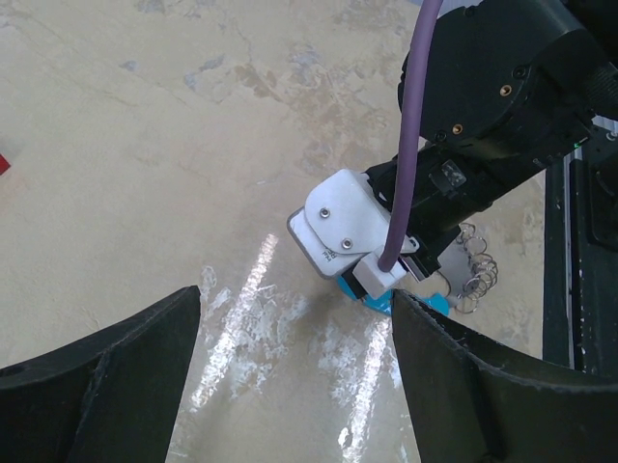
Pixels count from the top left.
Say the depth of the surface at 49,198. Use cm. 34.3 cm
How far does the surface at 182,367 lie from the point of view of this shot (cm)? 12.8 cm
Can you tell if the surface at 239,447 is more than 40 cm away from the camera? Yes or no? No
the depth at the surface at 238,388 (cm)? 30.4 cm
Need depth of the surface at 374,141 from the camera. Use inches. 17.7 in
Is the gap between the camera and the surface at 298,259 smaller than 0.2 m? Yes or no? No
